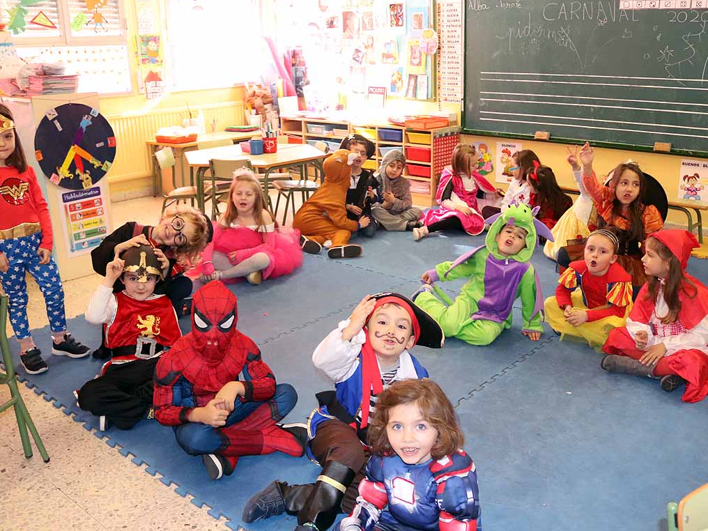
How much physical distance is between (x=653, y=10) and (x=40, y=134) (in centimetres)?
484

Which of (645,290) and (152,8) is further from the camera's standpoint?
(152,8)

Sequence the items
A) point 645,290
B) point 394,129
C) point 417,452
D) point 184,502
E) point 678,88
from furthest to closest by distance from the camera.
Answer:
point 394,129 → point 678,88 → point 645,290 → point 184,502 → point 417,452

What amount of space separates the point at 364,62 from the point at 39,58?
134 inches

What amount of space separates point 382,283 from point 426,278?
844mm

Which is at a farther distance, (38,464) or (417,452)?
(38,464)

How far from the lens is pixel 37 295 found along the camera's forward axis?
200 inches

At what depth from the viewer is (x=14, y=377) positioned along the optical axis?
2.88 meters

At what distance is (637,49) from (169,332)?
4.55 meters

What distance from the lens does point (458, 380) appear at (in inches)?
142

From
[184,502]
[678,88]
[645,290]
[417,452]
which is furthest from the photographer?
[678,88]

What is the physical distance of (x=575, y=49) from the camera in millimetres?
6151

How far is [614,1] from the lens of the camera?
5.80 metres

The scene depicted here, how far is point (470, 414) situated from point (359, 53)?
5703 mm

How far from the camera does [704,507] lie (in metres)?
1.46

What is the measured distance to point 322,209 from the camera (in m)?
5.99

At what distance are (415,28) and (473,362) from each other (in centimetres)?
470

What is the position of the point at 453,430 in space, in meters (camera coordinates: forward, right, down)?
(1.98, 0.29, 0.47)

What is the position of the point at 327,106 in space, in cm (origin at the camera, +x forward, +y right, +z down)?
(851, -32, -194)

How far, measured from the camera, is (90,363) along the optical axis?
3952 mm

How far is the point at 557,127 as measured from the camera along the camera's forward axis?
6498 mm

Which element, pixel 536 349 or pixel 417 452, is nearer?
pixel 417 452

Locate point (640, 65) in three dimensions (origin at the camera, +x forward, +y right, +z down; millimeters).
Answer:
(5791, 2423, -1691)
